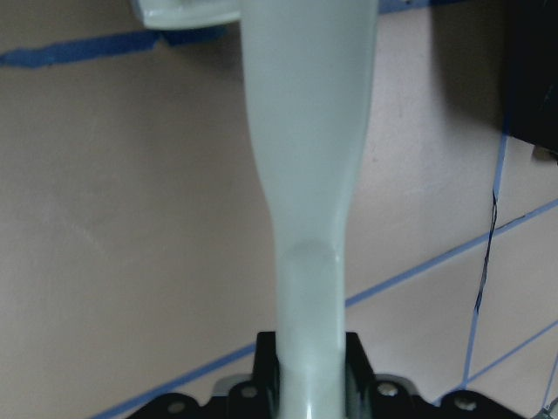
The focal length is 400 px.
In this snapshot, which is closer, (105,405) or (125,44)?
(125,44)

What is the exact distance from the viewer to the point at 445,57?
31.0cm

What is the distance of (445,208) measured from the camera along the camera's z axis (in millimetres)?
380

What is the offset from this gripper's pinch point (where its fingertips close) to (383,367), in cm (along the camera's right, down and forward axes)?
(9.7, 11.0, 27.4)

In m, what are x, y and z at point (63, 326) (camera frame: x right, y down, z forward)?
(-0.135, 0.071, 0.249)

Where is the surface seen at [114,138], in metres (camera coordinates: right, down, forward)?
(-0.091, -0.040, 0.222)

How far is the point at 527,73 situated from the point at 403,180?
0.462ft

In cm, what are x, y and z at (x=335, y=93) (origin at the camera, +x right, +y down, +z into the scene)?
(1.6, -3.5, 12.1)

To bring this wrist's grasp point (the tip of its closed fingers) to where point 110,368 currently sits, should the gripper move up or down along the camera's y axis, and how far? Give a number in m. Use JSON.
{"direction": "down", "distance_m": 0.050}

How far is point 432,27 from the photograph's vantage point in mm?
294

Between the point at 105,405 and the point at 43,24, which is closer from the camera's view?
the point at 43,24

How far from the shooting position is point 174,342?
29.3cm

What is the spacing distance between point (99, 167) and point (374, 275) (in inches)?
9.84

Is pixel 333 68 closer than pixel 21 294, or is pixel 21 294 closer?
pixel 333 68

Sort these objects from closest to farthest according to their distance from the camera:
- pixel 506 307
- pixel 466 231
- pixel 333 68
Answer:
1. pixel 333 68
2. pixel 466 231
3. pixel 506 307

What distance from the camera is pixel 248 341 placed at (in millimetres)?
327

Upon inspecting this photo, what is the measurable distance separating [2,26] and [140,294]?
6.50 inches

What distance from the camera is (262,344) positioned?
145mm

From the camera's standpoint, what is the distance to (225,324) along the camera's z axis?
30.9cm

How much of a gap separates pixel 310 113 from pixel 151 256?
0.573 ft

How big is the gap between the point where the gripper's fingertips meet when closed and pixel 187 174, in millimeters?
139

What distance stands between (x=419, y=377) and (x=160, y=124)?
0.422 m

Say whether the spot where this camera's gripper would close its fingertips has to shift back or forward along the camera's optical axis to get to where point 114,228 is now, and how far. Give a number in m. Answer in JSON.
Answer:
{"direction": "forward", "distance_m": 0.080}

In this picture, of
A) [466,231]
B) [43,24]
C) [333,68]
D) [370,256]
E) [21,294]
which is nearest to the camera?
[333,68]

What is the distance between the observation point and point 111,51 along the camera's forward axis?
20.5cm

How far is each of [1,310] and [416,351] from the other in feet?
1.306

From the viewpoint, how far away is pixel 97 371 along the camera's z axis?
27.2 cm
